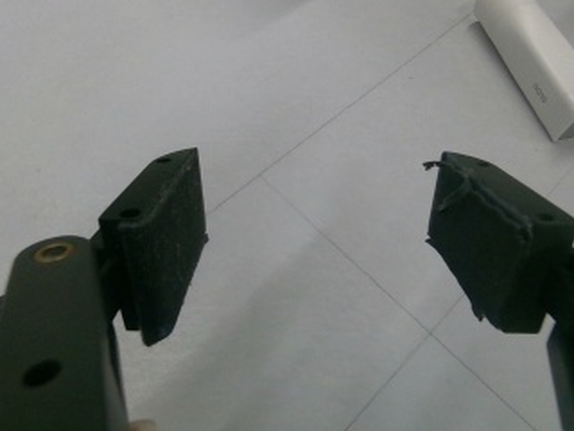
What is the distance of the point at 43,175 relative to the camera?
0.170 meters

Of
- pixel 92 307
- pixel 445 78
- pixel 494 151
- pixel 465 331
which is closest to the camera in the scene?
pixel 92 307

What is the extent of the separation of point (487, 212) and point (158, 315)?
2.91 inches

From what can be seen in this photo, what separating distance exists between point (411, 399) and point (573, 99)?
137 millimetres

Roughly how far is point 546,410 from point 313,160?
0.123 metres

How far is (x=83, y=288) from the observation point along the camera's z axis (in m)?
0.066

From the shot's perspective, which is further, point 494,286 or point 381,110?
point 381,110

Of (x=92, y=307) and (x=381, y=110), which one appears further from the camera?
(x=381, y=110)

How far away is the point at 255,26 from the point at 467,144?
12.9 centimetres

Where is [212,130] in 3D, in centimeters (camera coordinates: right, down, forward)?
(-3.4, -4.0, 18.1)

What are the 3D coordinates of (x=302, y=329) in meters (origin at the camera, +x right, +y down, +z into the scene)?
(0.005, 0.040, 0.137)

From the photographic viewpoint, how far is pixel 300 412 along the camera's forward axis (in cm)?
12.4

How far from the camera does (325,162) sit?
6.72 inches

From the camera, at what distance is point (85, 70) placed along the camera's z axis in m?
0.201

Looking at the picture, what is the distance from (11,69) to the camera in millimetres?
203

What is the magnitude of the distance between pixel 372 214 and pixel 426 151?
42 mm

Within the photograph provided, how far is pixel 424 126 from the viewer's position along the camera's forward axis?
17.9cm

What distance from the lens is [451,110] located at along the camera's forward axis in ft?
0.601

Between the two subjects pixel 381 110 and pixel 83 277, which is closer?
pixel 83 277

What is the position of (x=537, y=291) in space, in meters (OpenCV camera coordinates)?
(0.051, 0.016, 0.078)

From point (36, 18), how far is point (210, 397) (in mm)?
230

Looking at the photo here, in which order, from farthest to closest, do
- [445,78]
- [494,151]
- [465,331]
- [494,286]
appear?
[445,78] > [494,151] > [465,331] > [494,286]

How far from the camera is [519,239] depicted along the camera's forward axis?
2.95 inches
